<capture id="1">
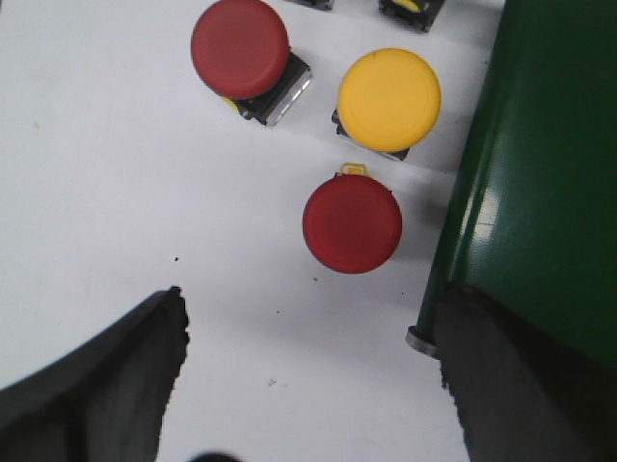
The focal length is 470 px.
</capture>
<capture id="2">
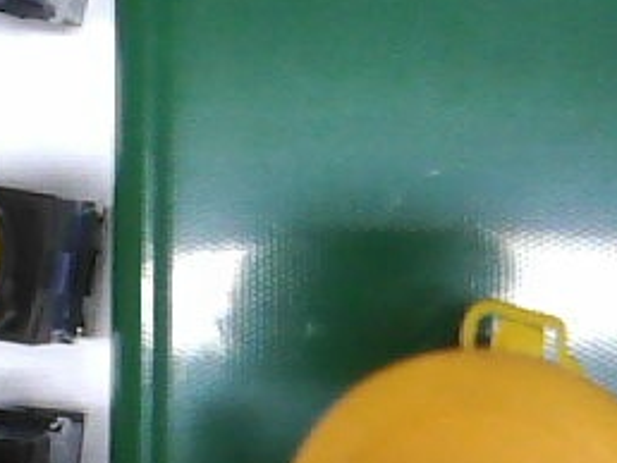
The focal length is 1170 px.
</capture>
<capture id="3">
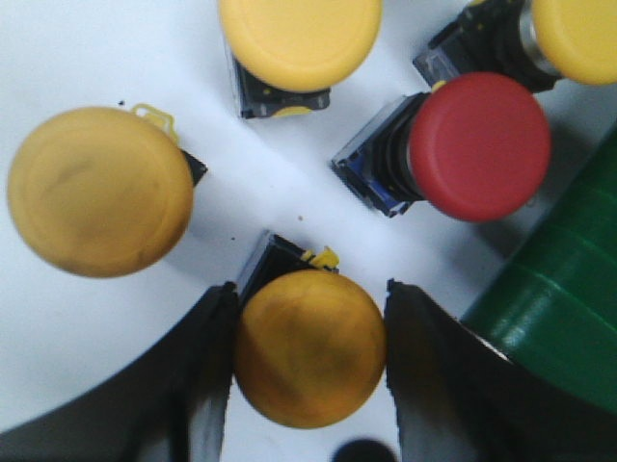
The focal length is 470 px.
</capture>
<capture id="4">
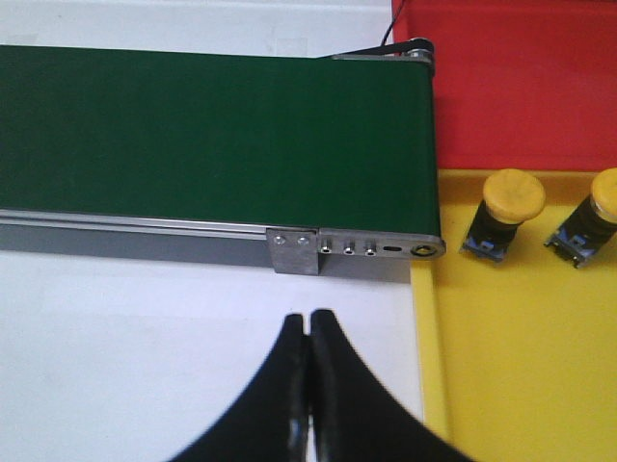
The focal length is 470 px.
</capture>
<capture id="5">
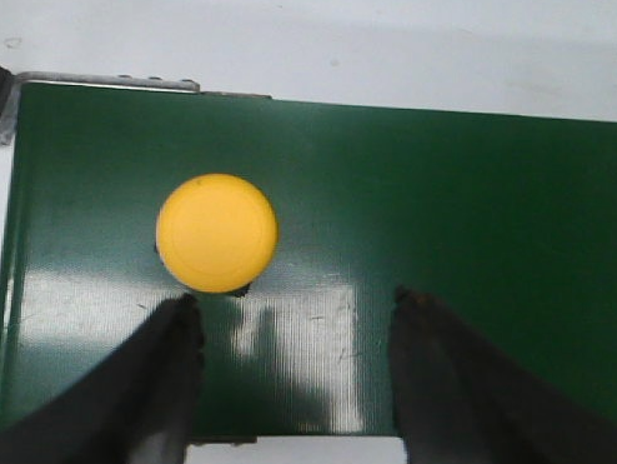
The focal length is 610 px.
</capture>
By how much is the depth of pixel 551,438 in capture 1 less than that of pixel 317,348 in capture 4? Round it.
2 cm
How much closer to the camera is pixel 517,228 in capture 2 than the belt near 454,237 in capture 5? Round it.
11 cm
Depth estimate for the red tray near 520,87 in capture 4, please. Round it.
Approx. 44 cm
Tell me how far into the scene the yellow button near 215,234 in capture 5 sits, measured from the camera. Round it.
Approx. 19 cm
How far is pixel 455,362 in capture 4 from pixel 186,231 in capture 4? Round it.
Approx. 20 cm
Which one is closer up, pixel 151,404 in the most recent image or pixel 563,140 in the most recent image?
Pixel 151,404 in the most recent image
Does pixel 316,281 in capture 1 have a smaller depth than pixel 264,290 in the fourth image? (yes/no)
Yes
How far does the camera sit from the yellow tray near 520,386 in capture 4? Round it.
Approx. 31 cm
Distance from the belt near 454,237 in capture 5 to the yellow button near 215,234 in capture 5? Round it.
Approx. 14 cm
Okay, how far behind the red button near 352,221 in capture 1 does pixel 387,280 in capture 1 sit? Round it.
Approx. 8 cm
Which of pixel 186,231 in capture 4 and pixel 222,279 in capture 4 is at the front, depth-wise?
Pixel 186,231 in capture 4
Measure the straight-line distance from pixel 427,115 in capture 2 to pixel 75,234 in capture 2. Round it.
Approx. 8 cm
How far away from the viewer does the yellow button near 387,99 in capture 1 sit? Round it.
Approx. 18 cm
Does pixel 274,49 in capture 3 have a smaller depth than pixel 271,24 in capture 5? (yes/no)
Yes
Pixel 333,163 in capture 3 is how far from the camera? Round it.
Approx. 19 cm
